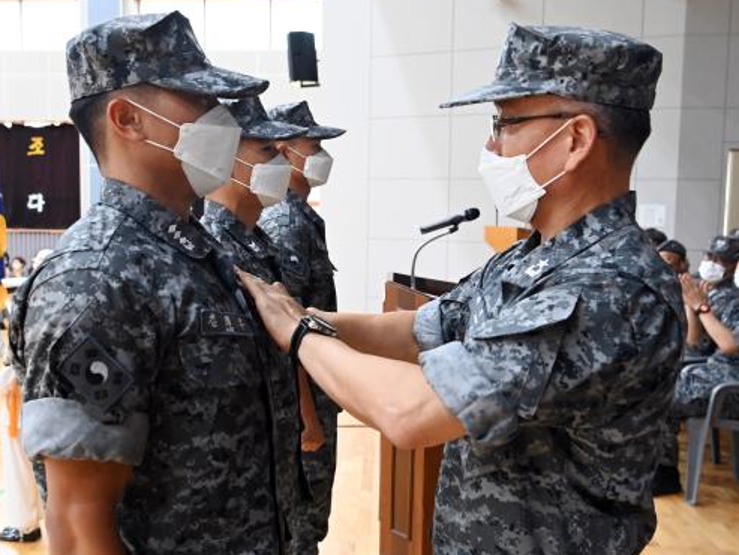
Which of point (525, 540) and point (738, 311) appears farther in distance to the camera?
point (738, 311)

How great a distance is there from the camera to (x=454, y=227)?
9.83ft

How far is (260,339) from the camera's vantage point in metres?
1.33

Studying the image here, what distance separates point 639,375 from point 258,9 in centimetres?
1330

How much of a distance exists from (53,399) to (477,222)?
252 inches

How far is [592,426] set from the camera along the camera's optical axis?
4.00ft

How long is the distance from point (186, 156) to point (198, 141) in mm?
36

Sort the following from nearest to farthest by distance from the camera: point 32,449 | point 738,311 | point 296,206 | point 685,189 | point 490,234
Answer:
1. point 32,449
2. point 296,206
3. point 738,311
4. point 490,234
5. point 685,189

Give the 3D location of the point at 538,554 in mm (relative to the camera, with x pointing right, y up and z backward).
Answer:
(290, -474, -1294)

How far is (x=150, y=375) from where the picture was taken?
113 cm

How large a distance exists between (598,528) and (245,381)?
641 millimetres

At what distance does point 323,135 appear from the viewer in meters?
3.28

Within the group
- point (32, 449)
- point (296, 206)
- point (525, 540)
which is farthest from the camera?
point (296, 206)

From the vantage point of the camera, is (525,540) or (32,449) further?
(525,540)

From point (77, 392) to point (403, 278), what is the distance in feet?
8.91

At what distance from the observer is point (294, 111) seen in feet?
11.3

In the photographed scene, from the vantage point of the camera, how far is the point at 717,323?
449 cm

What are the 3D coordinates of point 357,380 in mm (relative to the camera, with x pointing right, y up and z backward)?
(-20, -169, -1232)

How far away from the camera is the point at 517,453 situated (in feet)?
4.22

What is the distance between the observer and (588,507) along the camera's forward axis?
1.27 metres

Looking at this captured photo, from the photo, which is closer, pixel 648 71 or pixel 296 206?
pixel 648 71

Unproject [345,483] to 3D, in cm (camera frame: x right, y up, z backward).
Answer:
(-15, -127, -462)

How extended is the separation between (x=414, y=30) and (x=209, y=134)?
644 centimetres
